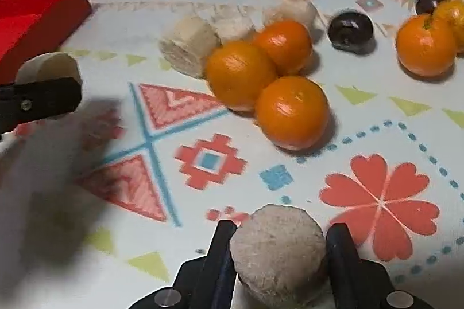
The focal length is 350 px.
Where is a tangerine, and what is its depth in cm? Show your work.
Pixel: (238, 69)
Edge pixels: (218, 99), (257, 47)
Apparent span = sqrt((257 - 218)**2 + (99 - 47)**2) = 65 px
Actual span ~ 3.3 cm
Distance = focal length * actual span / apparent span = 350 * 3.3 / 65 = 17.8 cm
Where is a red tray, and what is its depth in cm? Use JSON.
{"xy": [8, 30], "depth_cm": 30.7}
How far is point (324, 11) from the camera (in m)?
0.244
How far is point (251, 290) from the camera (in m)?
0.106
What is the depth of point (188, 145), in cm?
18.0
